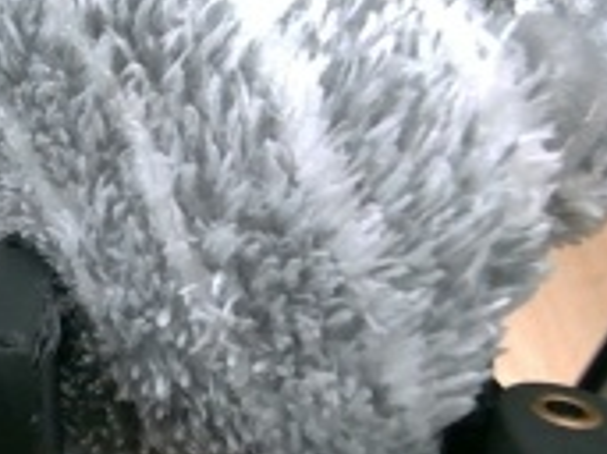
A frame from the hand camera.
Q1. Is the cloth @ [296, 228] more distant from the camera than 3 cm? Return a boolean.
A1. True

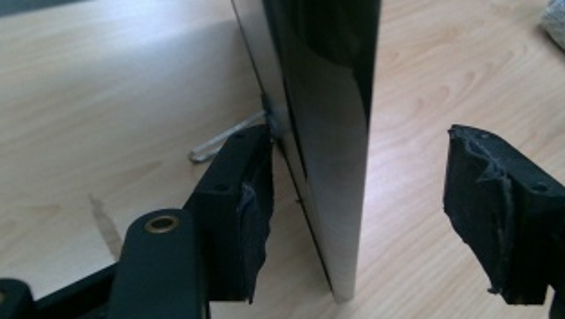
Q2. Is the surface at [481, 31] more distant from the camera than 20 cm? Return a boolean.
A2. True

